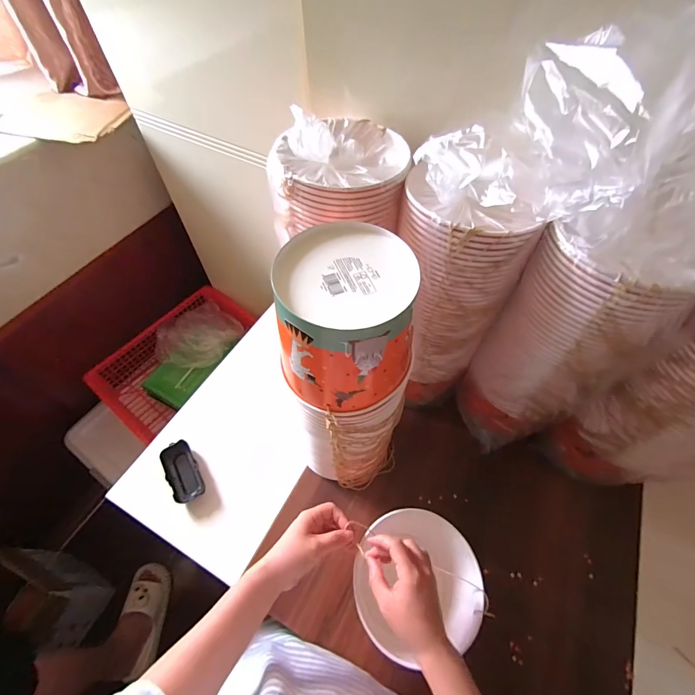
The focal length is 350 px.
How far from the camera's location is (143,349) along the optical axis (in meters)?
1.128

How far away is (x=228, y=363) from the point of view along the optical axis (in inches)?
30.55

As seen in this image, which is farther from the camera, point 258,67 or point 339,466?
point 258,67

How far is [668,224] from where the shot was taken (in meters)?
0.357

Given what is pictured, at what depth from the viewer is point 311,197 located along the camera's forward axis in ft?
1.313

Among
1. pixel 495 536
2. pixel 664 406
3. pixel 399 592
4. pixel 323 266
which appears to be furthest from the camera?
pixel 495 536

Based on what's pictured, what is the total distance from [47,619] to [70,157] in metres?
1.120

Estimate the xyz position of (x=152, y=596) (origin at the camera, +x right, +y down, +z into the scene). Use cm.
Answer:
(-60.1, 76.6, 106.7)

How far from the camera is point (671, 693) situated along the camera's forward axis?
0.496m

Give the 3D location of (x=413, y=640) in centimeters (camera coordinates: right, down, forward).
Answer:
(6.7, 29.7, 35.2)

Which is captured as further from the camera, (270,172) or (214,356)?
(214,356)

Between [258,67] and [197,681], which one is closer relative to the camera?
[197,681]

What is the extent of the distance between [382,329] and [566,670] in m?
0.599

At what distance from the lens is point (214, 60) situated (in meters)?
0.894

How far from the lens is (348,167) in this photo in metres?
0.412

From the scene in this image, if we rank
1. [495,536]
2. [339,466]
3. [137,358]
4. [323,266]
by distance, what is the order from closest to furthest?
[323,266]
[339,466]
[495,536]
[137,358]

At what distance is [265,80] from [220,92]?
0.496 ft

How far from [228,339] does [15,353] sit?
1.691ft

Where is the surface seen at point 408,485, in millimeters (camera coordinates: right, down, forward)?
(112, 254, 639)

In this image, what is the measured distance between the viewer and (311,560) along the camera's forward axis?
413 millimetres

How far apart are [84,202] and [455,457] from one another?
106.7 cm

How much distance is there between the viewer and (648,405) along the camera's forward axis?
0.432 m

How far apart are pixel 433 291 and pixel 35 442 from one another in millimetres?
1256
